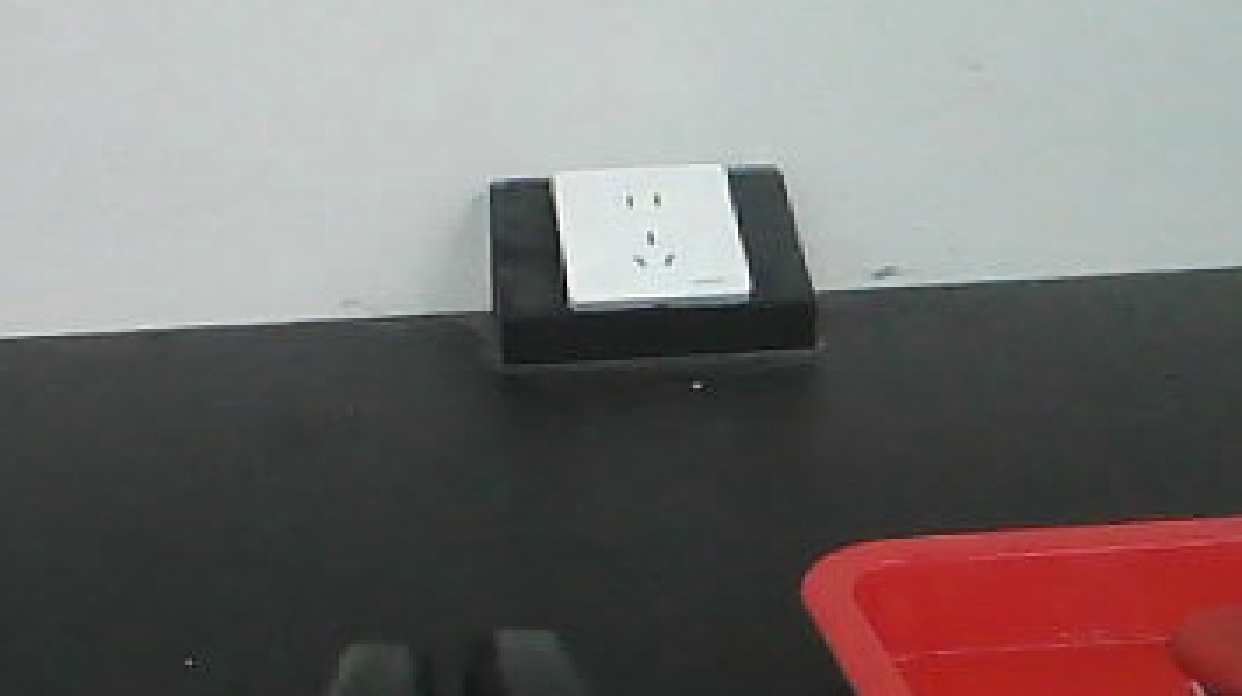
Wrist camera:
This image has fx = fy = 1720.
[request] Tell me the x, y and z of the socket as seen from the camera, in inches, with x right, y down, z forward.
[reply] 3.6, -1.6, 32.2
